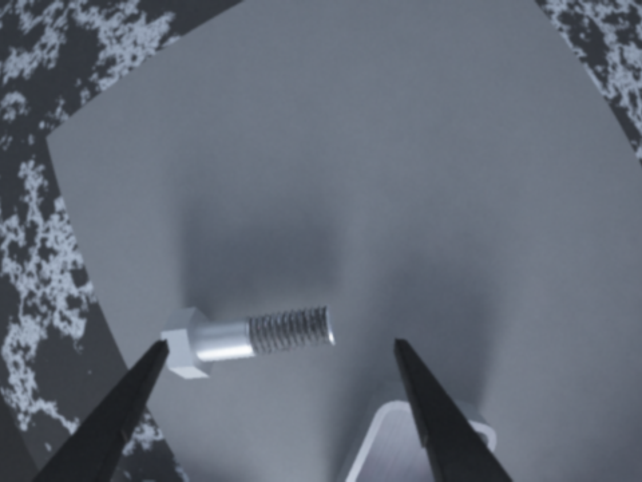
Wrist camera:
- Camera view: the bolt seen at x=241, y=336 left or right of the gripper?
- left
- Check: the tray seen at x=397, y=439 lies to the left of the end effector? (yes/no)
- no
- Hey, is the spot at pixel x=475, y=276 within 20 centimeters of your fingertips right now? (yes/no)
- yes
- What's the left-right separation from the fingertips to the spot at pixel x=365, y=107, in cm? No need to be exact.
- right by 4 centimeters
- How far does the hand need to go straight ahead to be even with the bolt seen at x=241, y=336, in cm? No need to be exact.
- 5 centimeters
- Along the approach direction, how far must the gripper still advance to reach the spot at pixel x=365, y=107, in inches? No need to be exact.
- 4 inches
